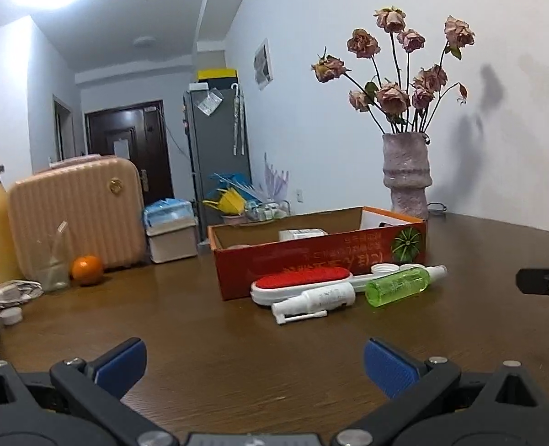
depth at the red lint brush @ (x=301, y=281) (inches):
16
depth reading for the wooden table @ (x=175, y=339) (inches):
14
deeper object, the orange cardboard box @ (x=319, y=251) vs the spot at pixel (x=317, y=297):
orange cardboard box @ (x=319, y=251)
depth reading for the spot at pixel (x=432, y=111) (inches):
39
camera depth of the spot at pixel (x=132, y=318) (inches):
16
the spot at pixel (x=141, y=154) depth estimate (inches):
184
